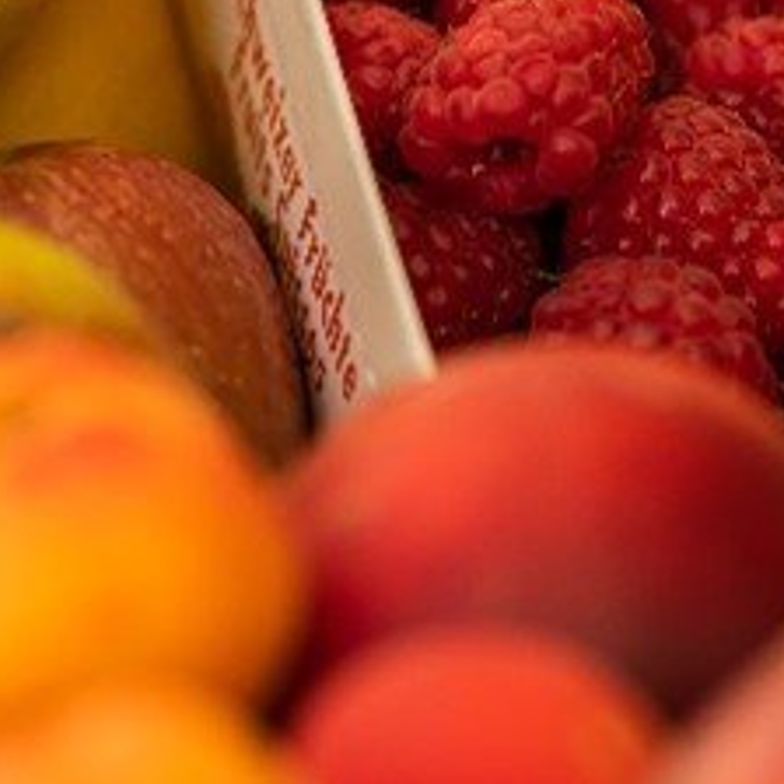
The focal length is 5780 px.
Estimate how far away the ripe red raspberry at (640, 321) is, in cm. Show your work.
Opposite edges: (531, 314), (778, 381)
True span ~ 2.1 cm
Span in pixels = sqrt((778 - 531)**2 + (381 - 314)**2) = 256 px
Distance = focal length * true span / span in pixels = 5780 * 2.1 / 256 = 47.4 cm
